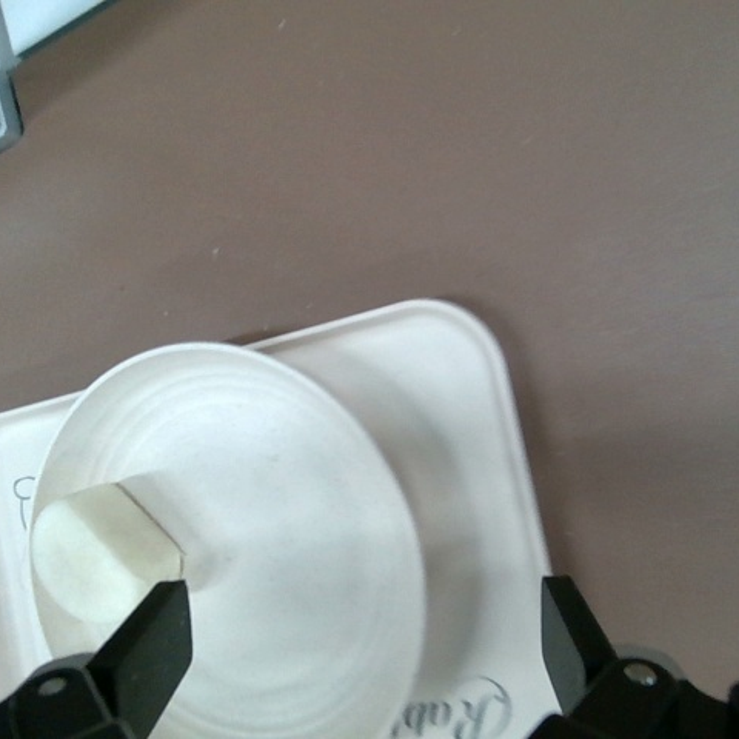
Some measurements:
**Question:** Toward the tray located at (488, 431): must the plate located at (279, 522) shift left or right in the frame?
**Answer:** right

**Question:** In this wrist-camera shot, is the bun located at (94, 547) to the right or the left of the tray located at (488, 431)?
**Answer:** left

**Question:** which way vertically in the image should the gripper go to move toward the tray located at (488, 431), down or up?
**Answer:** up

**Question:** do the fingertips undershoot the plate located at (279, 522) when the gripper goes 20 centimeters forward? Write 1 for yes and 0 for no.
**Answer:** 0

